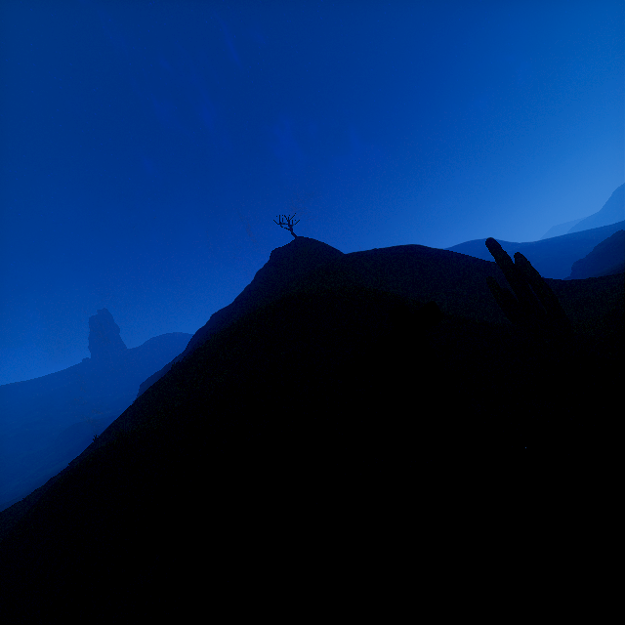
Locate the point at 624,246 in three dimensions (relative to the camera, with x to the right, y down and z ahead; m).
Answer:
(59.63, -12.60, 59.72)

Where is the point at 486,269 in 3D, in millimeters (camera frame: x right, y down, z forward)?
(15017, -3744, 26922)

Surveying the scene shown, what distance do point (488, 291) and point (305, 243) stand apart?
67.2 feet

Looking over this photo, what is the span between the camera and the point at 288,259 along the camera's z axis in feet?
120

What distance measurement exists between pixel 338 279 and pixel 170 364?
49.1 m

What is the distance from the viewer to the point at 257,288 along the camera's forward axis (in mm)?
36719

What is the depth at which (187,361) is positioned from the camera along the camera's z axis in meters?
17.2

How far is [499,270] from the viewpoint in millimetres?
26234

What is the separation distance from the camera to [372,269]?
1035 inches

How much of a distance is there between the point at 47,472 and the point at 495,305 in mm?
98007

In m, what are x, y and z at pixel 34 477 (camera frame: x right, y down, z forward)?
(-64.57, 38.24, 72.62)

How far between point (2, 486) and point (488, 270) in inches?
4272

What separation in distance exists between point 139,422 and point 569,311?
80.0ft

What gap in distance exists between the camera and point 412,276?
28.1m

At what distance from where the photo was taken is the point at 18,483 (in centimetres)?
7200

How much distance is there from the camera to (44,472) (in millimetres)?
73750

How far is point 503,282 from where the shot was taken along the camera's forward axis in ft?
80.3
